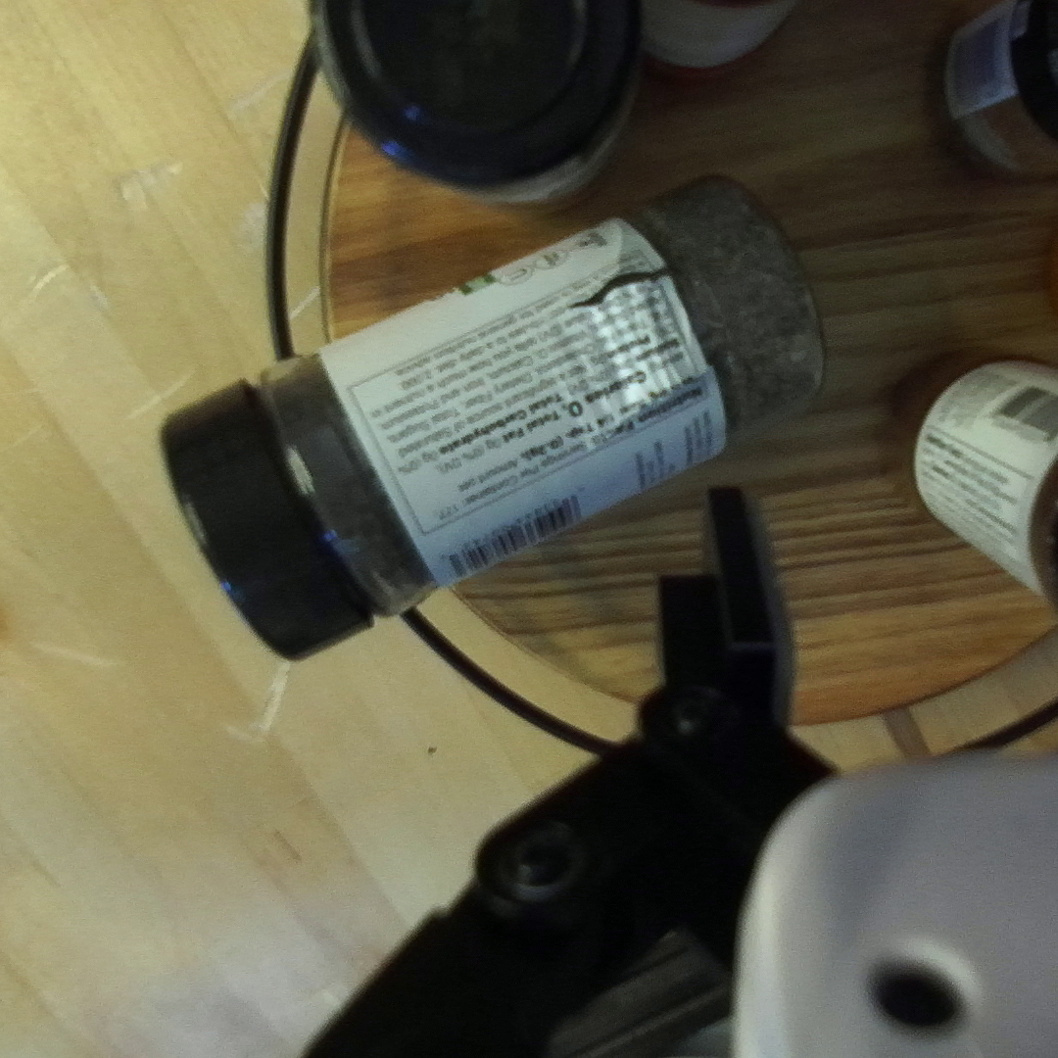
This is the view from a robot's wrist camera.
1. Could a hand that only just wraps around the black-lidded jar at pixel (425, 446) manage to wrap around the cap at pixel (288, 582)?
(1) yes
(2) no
(1) yes
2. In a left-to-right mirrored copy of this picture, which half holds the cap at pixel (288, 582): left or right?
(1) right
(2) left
(1) right
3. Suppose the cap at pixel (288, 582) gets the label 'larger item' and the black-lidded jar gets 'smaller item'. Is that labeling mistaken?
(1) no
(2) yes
(2) yes
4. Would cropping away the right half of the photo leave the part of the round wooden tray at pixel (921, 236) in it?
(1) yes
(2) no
(2) no
